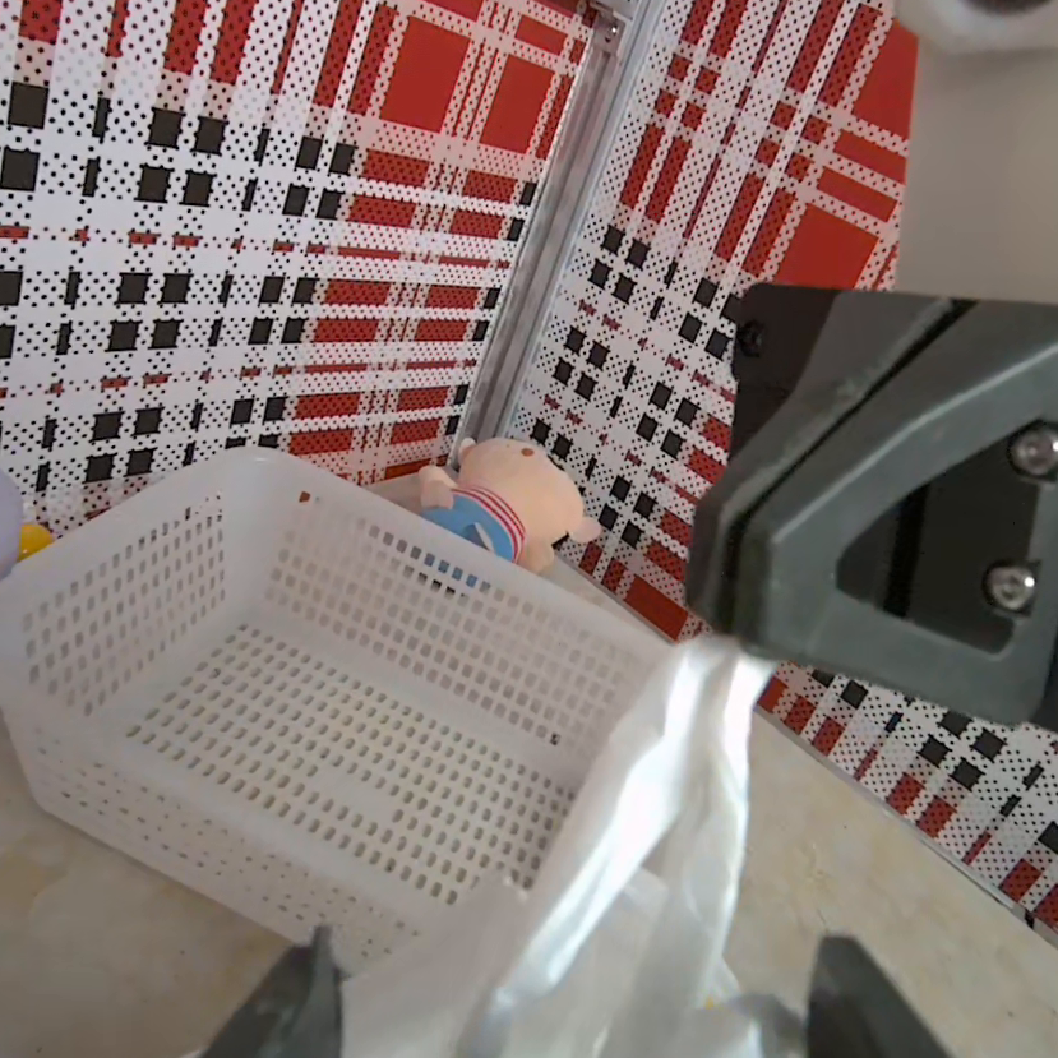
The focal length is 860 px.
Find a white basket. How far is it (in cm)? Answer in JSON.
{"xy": [318, 706], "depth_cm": 55.7}
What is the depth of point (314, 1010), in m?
0.089
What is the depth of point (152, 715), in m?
0.503
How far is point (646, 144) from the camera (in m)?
0.801
